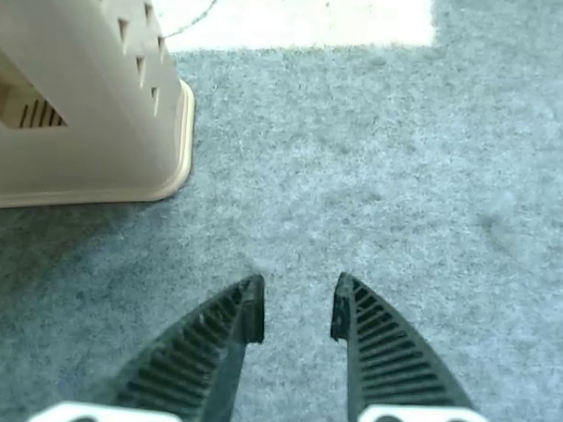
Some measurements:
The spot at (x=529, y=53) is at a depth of 22.9 cm.
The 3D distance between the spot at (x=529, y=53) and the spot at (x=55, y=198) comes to 25.8 cm.
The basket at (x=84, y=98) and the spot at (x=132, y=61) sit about 2.4 cm from each other.
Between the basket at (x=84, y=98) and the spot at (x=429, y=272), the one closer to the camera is the basket at (x=84, y=98).
